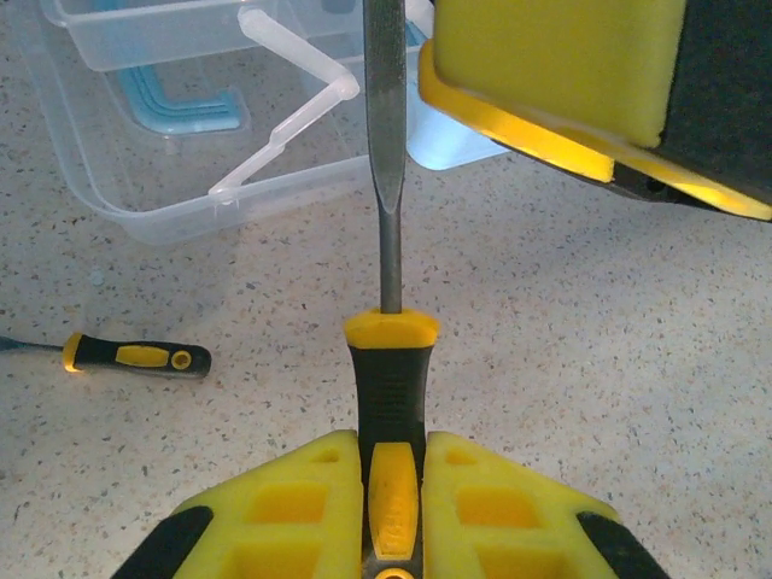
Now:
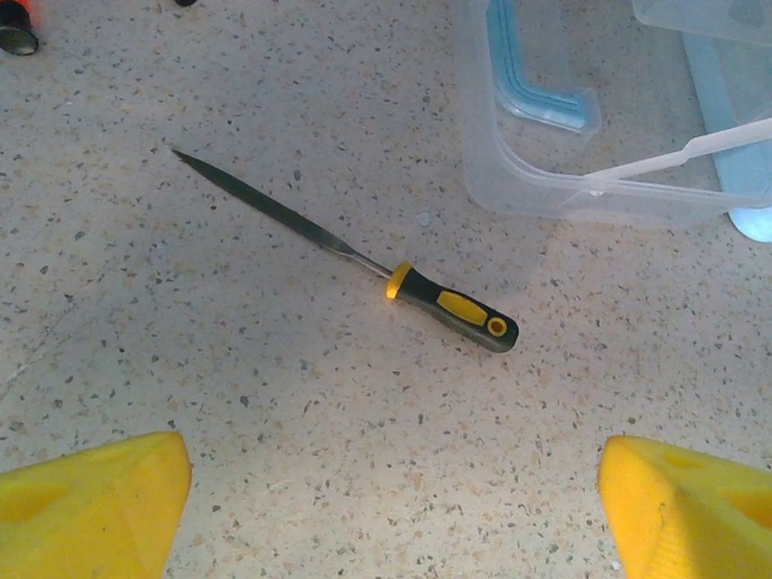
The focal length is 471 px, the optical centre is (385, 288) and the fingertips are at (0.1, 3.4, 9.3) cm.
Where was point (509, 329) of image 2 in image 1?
[194, 357]
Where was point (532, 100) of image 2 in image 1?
[178, 117]
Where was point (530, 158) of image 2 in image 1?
[193, 175]
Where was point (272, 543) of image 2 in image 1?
out of view
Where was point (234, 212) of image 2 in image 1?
out of view
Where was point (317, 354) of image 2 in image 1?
[14, 457]
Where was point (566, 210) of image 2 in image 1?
[241, 214]
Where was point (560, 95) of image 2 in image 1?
[206, 102]
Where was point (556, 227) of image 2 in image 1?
[241, 231]
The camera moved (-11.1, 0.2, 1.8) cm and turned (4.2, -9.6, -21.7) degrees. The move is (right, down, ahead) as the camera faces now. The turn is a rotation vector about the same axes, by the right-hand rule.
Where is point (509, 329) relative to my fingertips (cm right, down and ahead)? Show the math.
In image 1: (194, 357)
Lens distortion: small
With the camera's turn undone = (194, 357) rotated by (-4.2, 9.6, 21.7) degrees = (261, 329)
Shift in x = 261 - 509 = -248 px
Pixels from centre = 261 - 385 = -124 px
Depth = (focal length * move right - pixels from centre * move ahead) / shift = (471 * (-11.1) - (-124) * 1.8) / (-248) = (-5228.1 - (-223.2)) / (-248) = -5004.9 / (-248) = 20.2 cm
Right of the camera = (x - centre x) * depth / focal length = (509 - 385) * 20.2 / 471 = 5.3 cm
Down from the camera = (y - centre y) * depth / focal length = (329 - 288) * 20.2 / 471 = 1.8 cm
Offset = (right, down, depth) - fingertips = (5.3, 1.8, 20.2) - (0.1, 3.4, 9.3) = (5.2, -1.6, 10.9) cm
Would closing now pinch that exact spot? no
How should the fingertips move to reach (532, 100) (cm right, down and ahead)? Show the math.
In image 1: (178, 117)
Lens distortion: small
With the camera's turn undone = (178, 117) rotated by (-4.2, 9.6, 21.7) degrees = (333, 116)
Shift in x = 333 - 532 = -199 px
Pixels from centre = 333 - 385 = -52 px
Depth = (focal length * move right - pixels from centre * move ahead) / shift = (471 * (-11.1) - (-52) * 1.8) / (-199) = (-5228.1 - (-93.6)) / (-199) = -5134.5 / (-199) = 25.8 cm
Right of the camera = (x - centre x) * depth / focal length = (532 - 385) * 25.8 / 471 = 8.1 cm
Down from the camera = (y - centre y) * depth / focal length = (100 - 288) * 25.8 / 471 = -10.3 cm
Offset = (right, down, depth) - fingertips = (8.1, -10.3, 25.8) - (0.1, 3.4, 9.3) = (8.0, -13.7, 16.5) cm
Would closing now pinch that exact spot? no
